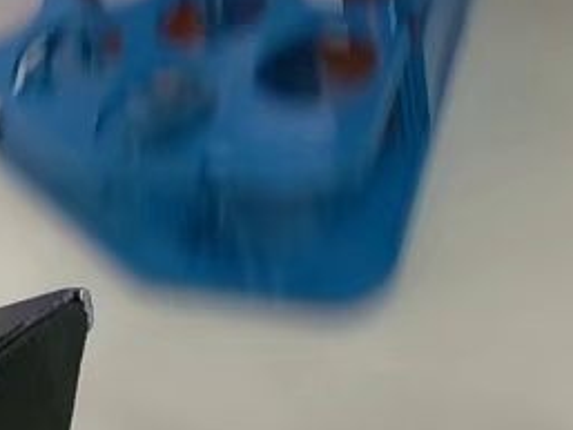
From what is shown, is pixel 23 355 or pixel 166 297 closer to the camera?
pixel 23 355

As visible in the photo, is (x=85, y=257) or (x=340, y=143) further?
(x=85, y=257)

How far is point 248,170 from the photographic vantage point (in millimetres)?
186

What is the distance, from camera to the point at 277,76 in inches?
7.82

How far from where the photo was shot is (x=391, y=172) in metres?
0.210

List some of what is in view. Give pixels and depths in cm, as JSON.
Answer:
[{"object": "rack", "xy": [244, 163], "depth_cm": 18.6}]

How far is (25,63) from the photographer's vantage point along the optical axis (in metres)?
0.225

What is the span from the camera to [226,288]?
214 mm

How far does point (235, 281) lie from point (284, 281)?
1.2 cm

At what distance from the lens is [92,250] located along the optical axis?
9.24 inches

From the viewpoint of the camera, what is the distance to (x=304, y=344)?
20.1cm

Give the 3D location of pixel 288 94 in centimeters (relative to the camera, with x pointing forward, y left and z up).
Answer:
(19.5, -0.1, 2.6)

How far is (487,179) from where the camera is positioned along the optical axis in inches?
8.71

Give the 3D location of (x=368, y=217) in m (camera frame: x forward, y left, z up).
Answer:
(0.206, -0.019, -0.001)

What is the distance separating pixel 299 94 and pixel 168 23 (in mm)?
48

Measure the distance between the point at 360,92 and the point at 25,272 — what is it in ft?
0.349

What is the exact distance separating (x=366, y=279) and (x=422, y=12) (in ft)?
0.217
